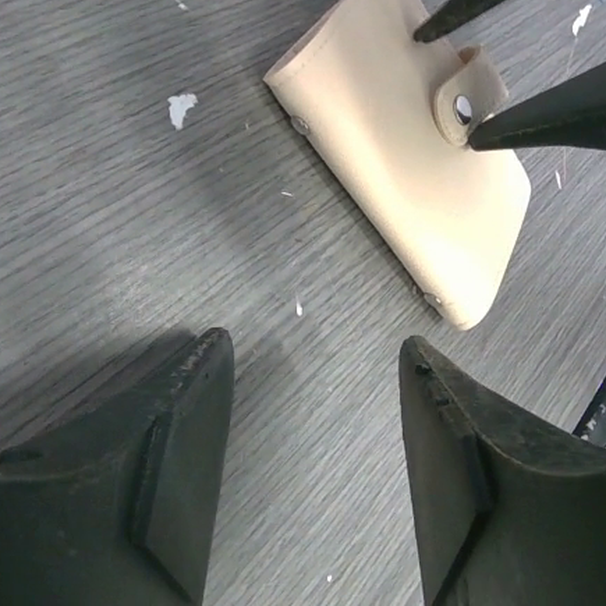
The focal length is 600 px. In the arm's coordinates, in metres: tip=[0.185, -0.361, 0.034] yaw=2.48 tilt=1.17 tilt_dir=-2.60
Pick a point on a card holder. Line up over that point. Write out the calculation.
Card holder: at (387, 98)
Going straight down, the gripper lands at: (268, 350)
Error right in the image ≈ 0.026 m
Error up in the image ≈ 0.074 m
Image right, in the arm's axes = (cos(yaw), sin(yaw)) = (cos(2.48), sin(2.48)) = (-0.789, 0.614)
Image up, in the arm's axes = (-sin(yaw), cos(yaw)) = (-0.614, -0.789)
Move = error right × image right + error up × image up = 0.026 × (-0.789, 0.614) + 0.074 × (-0.614, -0.789) = (-0.066, -0.042) m
Target = tip + move = (0.185, -0.361) + (-0.066, -0.042) = (0.119, -0.403) m
Distance to move = √((-0.066)² + (-0.042)²) = 0.078 m
Lined up before moving (within 0.02 m)? 0.078 ≥ 0.02, so no
